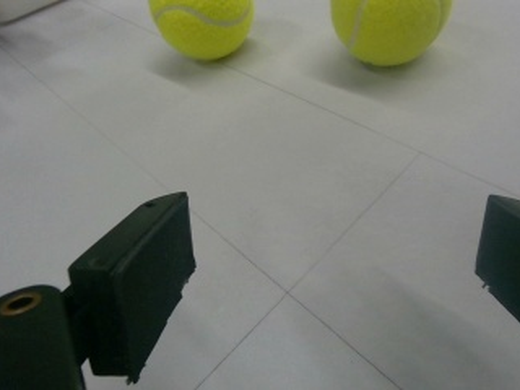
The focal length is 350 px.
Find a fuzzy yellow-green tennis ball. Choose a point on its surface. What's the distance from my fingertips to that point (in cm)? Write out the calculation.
Where the fingertips would meet: at (329, 215), depth ≈ 11.2 cm
Fuzzy yellow-green tennis ball: at (202, 26), depth ≈ 21.3 cm
Ahead = object depth - fingertip depth = 21.3 - 11.2 = 10.1 cm
Right of the fingertips ≈ -6.9 cm
Down from the fingertips ≈ -10.8 cm
Total distance = √(ahead² + right² + down²) = √(10.1² + (-6.9)² + (-10.8)²) = 16.3 cm
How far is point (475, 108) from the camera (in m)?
0.187
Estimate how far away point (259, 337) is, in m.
0.124
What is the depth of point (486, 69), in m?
0.208
